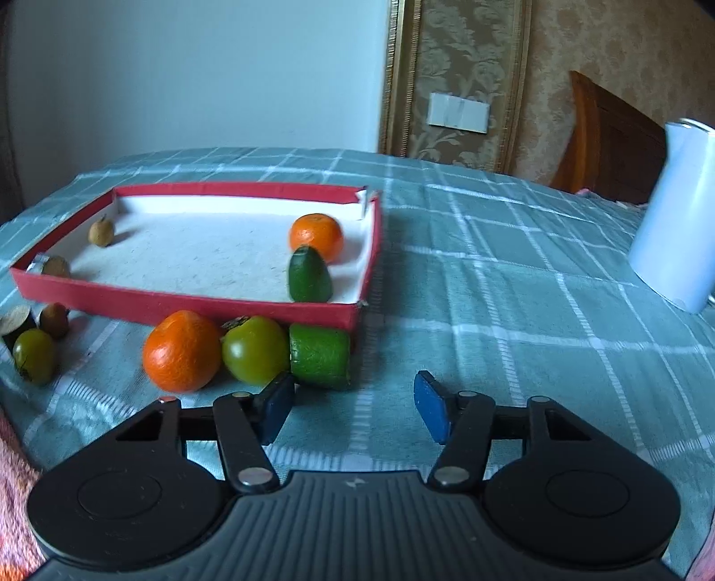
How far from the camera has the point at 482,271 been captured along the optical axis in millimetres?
282

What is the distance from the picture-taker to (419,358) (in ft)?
0.64

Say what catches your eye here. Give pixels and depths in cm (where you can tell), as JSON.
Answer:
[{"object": "green tomato-like fruit", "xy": [256, 350], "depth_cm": 15.5}, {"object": "cut green chunk", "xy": [320, 355], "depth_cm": 15.6}, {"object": "white jug", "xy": [675, 255]}]

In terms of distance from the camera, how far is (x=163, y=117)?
71.7 centimetres

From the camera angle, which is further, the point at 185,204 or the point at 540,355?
the point at 185,204

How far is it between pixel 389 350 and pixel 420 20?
2.742 ft

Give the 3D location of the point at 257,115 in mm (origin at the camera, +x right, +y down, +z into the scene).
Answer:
(-259, -486, 771)

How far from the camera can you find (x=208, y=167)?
1.623 feet

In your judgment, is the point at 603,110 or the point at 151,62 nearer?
the point at 151,62

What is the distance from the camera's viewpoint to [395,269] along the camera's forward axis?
0.27 m

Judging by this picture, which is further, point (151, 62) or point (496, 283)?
point (151, 62)

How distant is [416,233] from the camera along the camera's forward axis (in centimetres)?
33.2

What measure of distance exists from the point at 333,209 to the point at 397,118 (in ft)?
1.88

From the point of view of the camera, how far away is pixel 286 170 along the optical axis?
0.48 meters

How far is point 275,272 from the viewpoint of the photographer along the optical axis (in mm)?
256

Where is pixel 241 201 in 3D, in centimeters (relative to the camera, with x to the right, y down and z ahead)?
(-12.0, -10.3, 33.2)

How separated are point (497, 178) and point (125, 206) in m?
0.61

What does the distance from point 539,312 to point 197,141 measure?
909 millimetres
